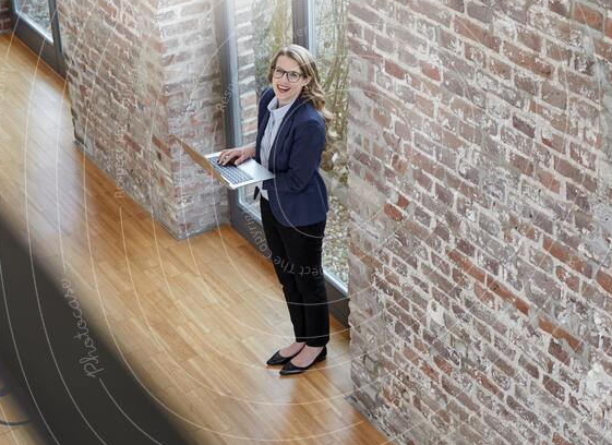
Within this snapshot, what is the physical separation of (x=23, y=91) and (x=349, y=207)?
10.8 ft

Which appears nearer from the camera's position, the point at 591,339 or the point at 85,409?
the point at 591,339

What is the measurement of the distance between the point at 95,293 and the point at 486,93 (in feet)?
7.69

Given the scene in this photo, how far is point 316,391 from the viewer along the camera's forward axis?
4.36 m

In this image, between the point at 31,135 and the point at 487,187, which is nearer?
the point at 487,187

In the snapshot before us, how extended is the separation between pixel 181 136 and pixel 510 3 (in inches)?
95.9

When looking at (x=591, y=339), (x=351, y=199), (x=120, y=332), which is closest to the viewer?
(x=591, y=339)

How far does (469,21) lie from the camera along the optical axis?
10.1ft

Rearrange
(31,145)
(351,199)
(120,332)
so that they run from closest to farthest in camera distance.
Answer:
(351,199) → (120,332) → (31,145)

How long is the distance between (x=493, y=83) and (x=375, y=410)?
151cm

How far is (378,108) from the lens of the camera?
361 centimetres

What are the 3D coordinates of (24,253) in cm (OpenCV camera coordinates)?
(-123, 14, 523)

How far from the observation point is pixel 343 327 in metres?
4.68

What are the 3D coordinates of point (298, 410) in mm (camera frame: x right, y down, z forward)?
(-27, 672, 4261)

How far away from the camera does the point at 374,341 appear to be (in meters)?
4.05

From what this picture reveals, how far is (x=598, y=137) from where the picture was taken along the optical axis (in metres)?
2.81

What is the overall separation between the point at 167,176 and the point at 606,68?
2.86 metres

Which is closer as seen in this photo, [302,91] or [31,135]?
[302,91]

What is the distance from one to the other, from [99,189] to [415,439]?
238 centimetres

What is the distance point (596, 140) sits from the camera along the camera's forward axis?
2.82m

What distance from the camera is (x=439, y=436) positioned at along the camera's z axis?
3.85 metres

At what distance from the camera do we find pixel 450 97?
3.27 metres

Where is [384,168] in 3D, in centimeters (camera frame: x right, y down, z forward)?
(25, -17, 370)
